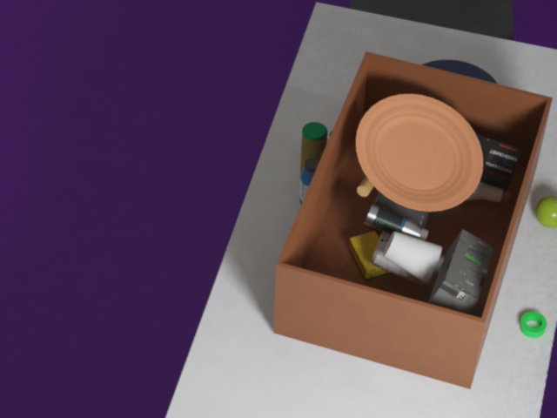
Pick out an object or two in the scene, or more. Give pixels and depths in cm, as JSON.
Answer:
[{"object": "box", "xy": [462, 273], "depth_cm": 290.4}, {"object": "sponge", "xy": [364, 255], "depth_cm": 311.0}]

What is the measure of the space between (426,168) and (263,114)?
1470 mm

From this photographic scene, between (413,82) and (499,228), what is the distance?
35.7cm

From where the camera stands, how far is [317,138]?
318.8cm

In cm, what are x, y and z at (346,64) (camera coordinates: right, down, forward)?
(15.6, -32.9, 351.5)

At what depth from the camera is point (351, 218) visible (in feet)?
10.57

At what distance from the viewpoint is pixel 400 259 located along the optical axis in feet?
9.72

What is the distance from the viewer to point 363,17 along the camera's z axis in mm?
3616

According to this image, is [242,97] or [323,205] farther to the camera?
[242,97]

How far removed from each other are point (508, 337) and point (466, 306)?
210 mm

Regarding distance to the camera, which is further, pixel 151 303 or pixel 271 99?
pixel 271 99

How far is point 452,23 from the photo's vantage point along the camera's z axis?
411.9 cm

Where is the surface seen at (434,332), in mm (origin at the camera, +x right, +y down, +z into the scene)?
(291, 229, 2861)

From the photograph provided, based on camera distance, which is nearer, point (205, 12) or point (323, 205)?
point (323, 205)

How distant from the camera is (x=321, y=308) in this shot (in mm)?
2921

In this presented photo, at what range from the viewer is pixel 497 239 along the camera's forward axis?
319.4cm

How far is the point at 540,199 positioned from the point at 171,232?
4.355 ft

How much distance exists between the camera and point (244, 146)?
443.6 centimetres
